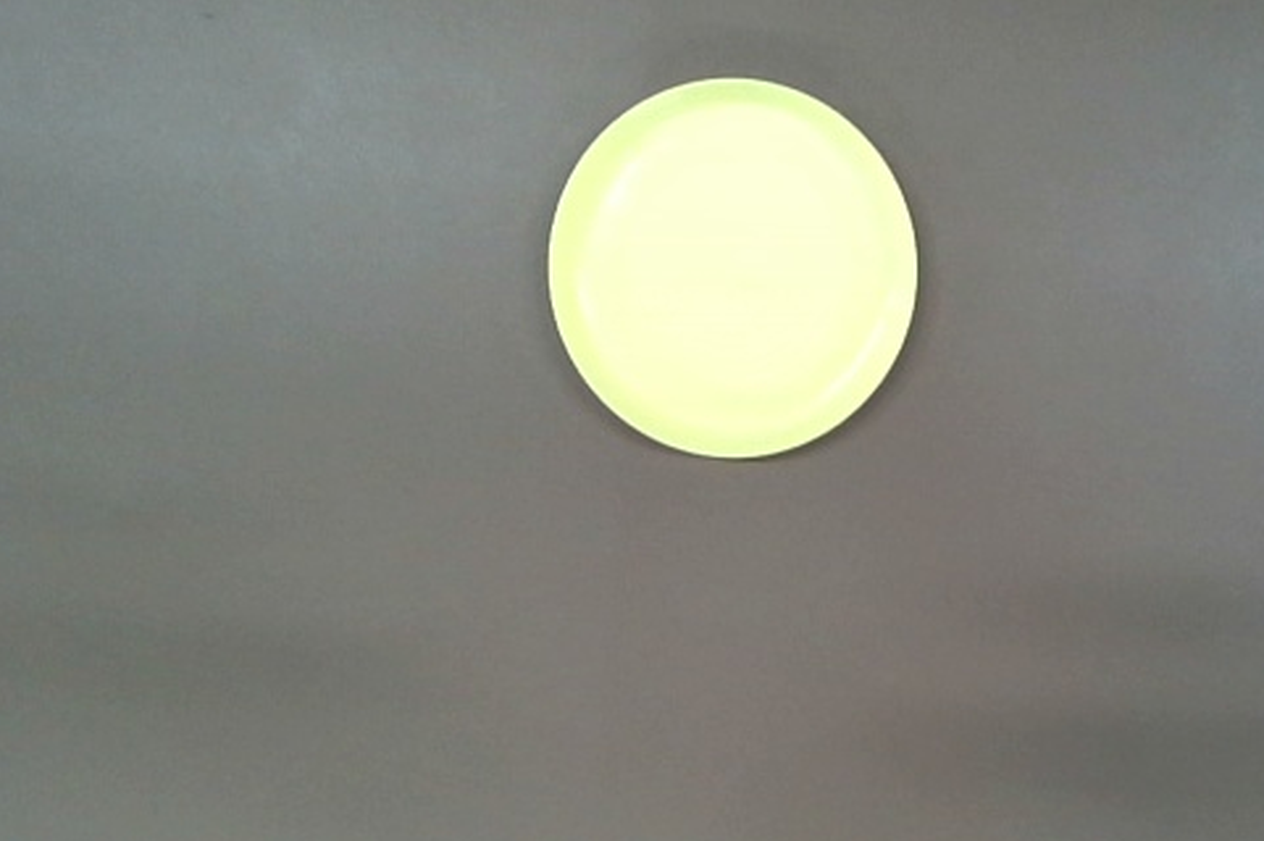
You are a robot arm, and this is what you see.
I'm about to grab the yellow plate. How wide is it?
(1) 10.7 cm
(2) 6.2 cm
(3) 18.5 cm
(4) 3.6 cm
(3)
